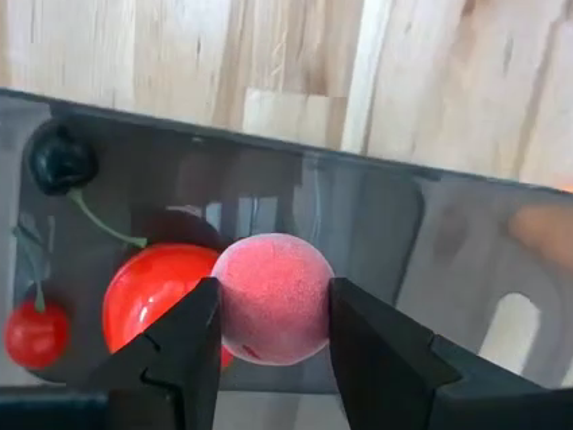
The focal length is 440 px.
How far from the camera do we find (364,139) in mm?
198

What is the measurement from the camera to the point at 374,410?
0.259 feet

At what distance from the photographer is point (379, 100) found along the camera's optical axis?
0.20m

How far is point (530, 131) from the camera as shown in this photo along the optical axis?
21.9cm

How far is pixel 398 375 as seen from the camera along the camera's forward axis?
70 millimetres

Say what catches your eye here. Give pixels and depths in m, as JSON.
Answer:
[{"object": "red ball", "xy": [150, 295], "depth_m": 0.146}, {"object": "pink ball-shaped toy fruit", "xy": [273, 299], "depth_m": 0.099}, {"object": "dark berry", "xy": [62, 158], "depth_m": 0.144}, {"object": "small red cherry", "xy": [37, 333], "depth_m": 0.156}]

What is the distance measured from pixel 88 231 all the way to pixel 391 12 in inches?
6.06

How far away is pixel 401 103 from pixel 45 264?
0.17 metres

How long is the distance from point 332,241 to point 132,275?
0.309ft

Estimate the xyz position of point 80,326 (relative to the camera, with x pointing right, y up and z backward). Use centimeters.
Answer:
(-9.1, -5.0, -18.3)

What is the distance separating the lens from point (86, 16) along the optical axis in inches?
6.04

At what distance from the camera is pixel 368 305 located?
0.09 metres

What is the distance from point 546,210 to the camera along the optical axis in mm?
224

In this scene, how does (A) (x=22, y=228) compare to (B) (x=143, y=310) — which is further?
(A) (x=22, y=228)

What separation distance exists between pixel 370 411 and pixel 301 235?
0.12 metres

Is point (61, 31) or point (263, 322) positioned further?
point (61, 31)

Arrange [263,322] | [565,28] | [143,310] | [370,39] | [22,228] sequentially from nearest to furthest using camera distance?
[263,322] → [143,310] → [22,228] → [370,39] → [565,28]

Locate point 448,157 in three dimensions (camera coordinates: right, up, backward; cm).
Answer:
(7.4, 2.7, -21.1)
